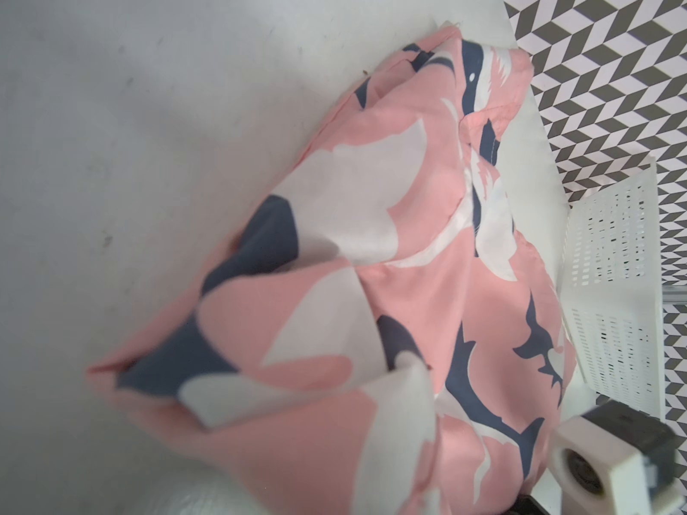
[INFO] dist the white perforated basket @ 613,289 to pixel 45,205: 50.2 centimetres
[INFO] measured depth of the white perforated basket @ 613,289: 35.5 centimetres
[INFO] distance camera to pixel 17,385: 6.6 centimetres
[INFO] nearer item, pixel 472,355 vs pixel 117,124: pixel 117,124
[INFO] range to pixel 506,436: 16.1 centimetres
[INFO] lens-to-pixel 98,436 distance: 7.4 centimetres
